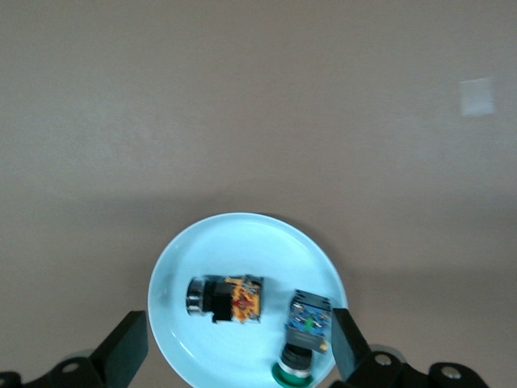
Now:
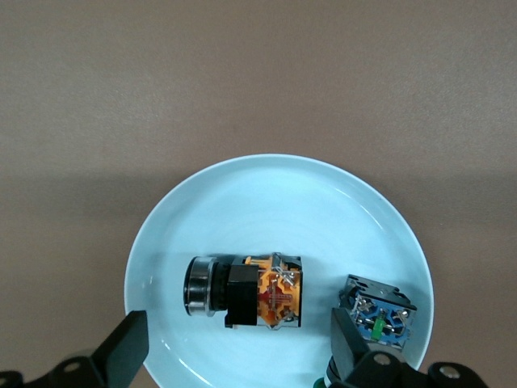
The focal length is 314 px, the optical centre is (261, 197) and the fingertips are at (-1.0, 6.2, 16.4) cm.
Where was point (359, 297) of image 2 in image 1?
[297, 304]
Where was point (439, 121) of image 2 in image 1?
[347, 191]
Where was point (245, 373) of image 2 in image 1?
[225, 356]
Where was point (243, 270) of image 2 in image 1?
[223, 286]
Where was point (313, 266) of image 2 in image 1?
[271, 283]
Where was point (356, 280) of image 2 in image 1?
[299, 293]
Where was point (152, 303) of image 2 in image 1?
[165, 307]
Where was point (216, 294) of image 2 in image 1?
[206, 301]
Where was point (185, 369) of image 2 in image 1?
[185, 351]
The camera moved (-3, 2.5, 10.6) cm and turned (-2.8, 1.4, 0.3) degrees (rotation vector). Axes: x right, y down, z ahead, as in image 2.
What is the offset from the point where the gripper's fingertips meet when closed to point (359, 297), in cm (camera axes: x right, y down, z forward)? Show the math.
Same point in image 1: (297, 304)
Lens distortion: small
With the camera's turn undone = (297, 304) rotated by (2.8, -1.4, -0.3) degrees = (289, 287)
Disparity in x = 289 − 359 = -70 px
Pixels from centre = 289 − 261 = 28 px
Depth = (focal length × move right − pixels from centre × move ahead) ÷ disparity = (314 × (-3) − 28 × 10.6) ÷ (-70) = (-942 − 296.8) ÷ (-70) = -1238.8 ÷ (-70) = 17.7 cm
Right of the camera = (x − centre x) × depth ÷ focal length = (359 − 261) × 17.7 ÷ 314 = 5.5 cm
Down from the camera = (y − centre y) × depth ÷ focal length = (297 − 197) × 17.7 ÷ 314 = 5.6 cm
Offset = (right, down, depth) − fingertips = (5.5, 5.6, 17.7) − (-1.0, 6.2, 16.4) = (6.5, -0.6, 1.3) cm
Between the fingers? no
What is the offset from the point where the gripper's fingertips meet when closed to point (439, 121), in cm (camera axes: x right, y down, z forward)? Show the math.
Same point in image 1: (347, 191)
Lens distortion: small
With the camera's turn undone = (347, 191) rotated by (2.8, -1.4, -0.3) degrees = (339, 175)
Disparity in x = 339 − 439 = -100 px
Pixels from centre = 339 − 261 = 78 px
Depth = (focal length × move right − pixels from centre × move ahead) ÷ disparity = (314 × (-3) − 78 × 10.6) ÷ (-100) = (-942 − 826.8) ÷ (-100) = -1768.8 ÷ (-100) = 17.7 cm
Right of the camera ≈ 10.2 cm
Down from the camera ≈ -4.3 cm
Offset = (right, down, depth) − fingertips = (10.2, -4.3, 17.7) − (-1.0, 6.2, 16.4) = (11.2, -10.5, 1.3) cm
Between the fingers? no
